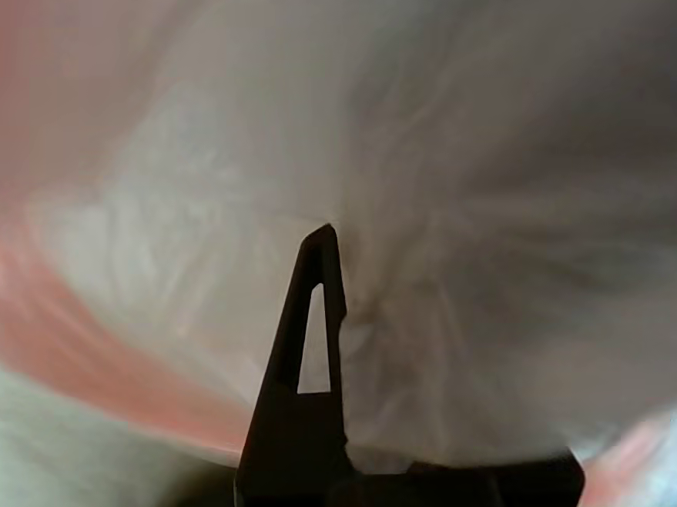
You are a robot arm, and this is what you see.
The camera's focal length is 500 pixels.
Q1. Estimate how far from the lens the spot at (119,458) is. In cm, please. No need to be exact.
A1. About 48 centimetres

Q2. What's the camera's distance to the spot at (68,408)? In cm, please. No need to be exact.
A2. About 44 centimetres

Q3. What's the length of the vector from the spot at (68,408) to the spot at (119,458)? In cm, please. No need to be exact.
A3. About 8 centimetres

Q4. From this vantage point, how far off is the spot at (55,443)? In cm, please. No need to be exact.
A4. About 46 centimetres

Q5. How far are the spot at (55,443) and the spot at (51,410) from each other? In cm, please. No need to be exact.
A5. About 4 centimetres

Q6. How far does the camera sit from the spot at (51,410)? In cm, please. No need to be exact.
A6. About 44 centimetres

